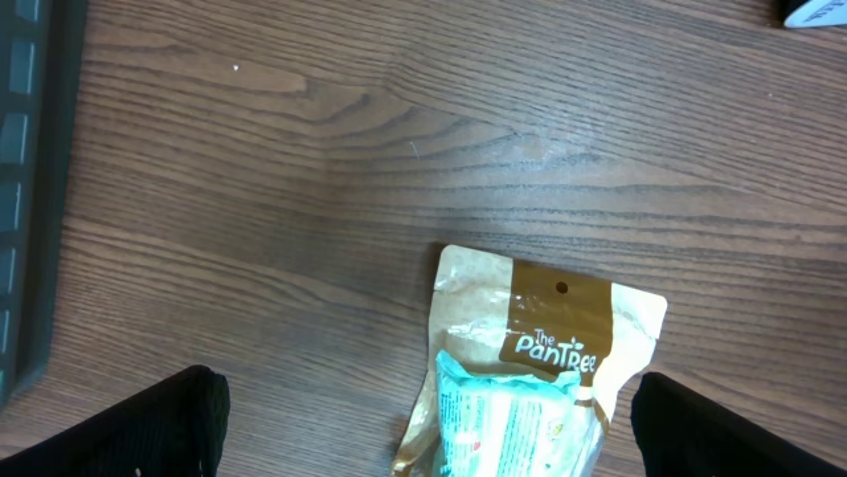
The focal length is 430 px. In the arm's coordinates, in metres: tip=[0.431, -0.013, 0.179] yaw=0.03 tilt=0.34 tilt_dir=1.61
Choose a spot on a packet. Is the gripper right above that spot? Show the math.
Packet: pixel (534, 325)
Spot straight below the gripper: (424, 257)
Error right in the picture ≈ 0.063 m
Error up in the picture ≈ -0.032 m
Picture right, in the arm's axes = (cos(yaw), sin(yaw)) = (cos(0.03), sin(0.03)) = (1.000, 0.030)
Picture up, in the arm's axes = (-sin(yaw), cos(yaw)) = (-0.030, 1.000)
Move = error right * picture right + error up * picture up = 0.063 * (1.000, 0.030) + (-0.032) * (-0.030, 1.000) = (0.064, -0.030) m
Target = tip + move = (0.431, -0.013) + (0.064, -0.030) = (0.495, -0.043) m
Distance to move = sqrt(0.064^2 + (-0.030)^2) = 0.071 m
Lined up (within 0.02 m)? 0.071 >= 0.02, so no
